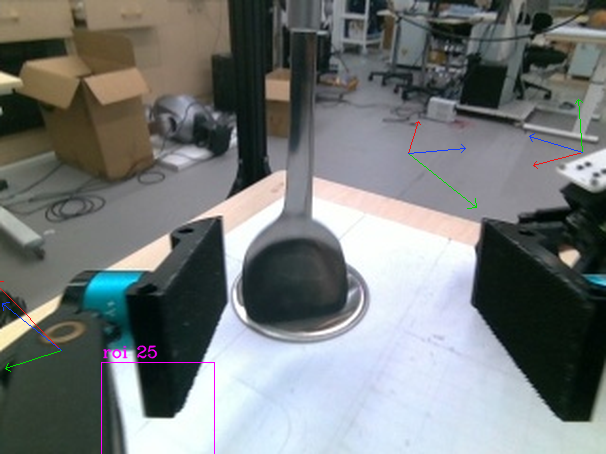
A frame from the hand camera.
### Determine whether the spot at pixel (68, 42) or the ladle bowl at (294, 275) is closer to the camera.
ladle bowl at (294, 275)

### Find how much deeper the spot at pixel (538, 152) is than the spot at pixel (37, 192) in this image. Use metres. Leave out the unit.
0.67

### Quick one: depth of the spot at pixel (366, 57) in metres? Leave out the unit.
5.03

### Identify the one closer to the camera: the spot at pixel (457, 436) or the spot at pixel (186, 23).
spot at pixel (457, 436)

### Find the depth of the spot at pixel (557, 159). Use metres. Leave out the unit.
2.57

